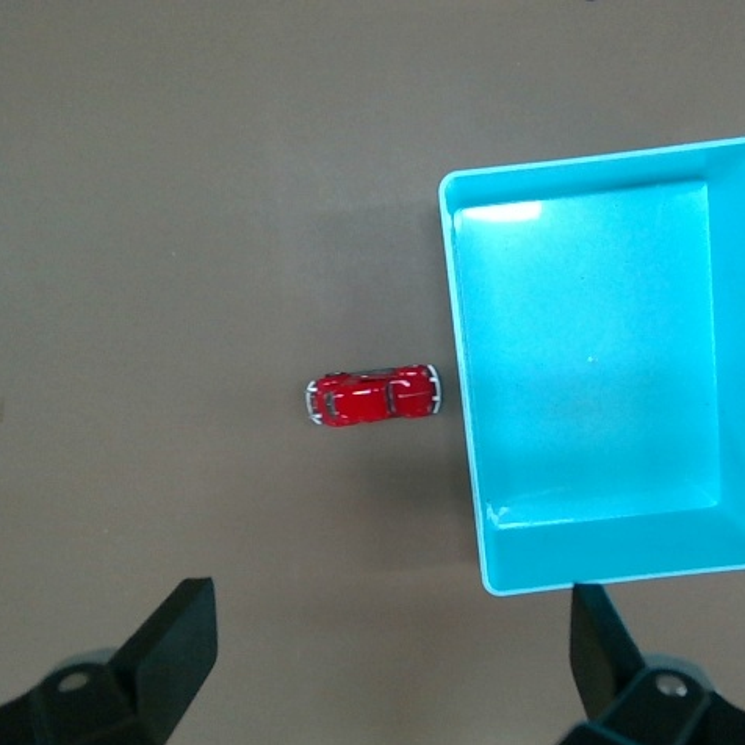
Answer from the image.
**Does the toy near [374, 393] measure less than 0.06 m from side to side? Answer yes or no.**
yes

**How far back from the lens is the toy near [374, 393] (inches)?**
19.9 in

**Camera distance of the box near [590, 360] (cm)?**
53.7 cm

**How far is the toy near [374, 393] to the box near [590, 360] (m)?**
0.193 m

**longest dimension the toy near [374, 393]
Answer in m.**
0.116 m

